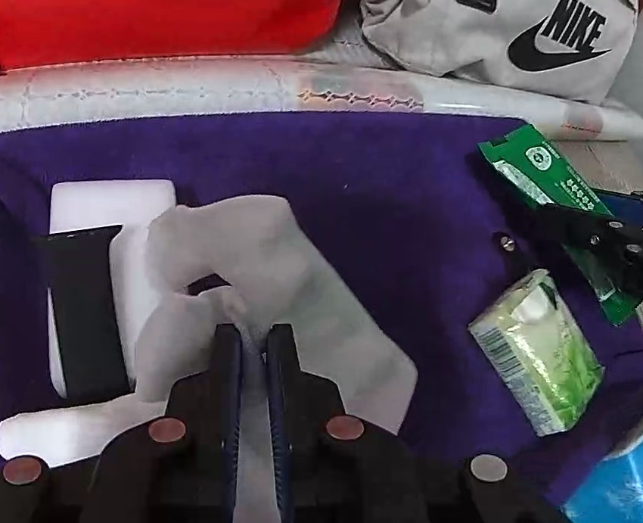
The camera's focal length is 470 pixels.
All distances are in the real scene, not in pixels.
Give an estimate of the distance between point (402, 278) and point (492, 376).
Close to 70 mm.
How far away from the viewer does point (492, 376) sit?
222 mm from the camera.
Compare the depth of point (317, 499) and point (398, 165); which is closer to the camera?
Should be point (317, 499).
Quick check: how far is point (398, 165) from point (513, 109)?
approx 120 mm
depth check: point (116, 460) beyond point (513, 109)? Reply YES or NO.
NO
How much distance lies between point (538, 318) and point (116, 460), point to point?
Around 202 mm.
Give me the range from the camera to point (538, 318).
Around 211 mm.
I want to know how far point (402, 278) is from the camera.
Point (402, 278) sits about 233 mm away.
